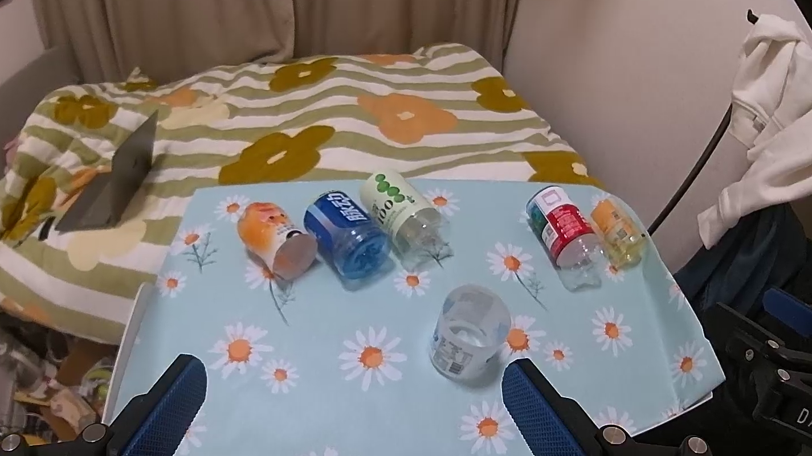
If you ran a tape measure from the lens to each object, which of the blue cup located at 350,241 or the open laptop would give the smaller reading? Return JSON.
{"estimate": "the blue cup"}

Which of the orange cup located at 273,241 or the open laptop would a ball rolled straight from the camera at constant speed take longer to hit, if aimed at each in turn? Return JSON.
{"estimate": "the open laptop"}

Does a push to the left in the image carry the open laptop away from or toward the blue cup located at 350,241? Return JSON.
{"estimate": "away from"}

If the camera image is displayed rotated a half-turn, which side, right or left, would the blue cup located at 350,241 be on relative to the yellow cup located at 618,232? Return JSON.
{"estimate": "right"}

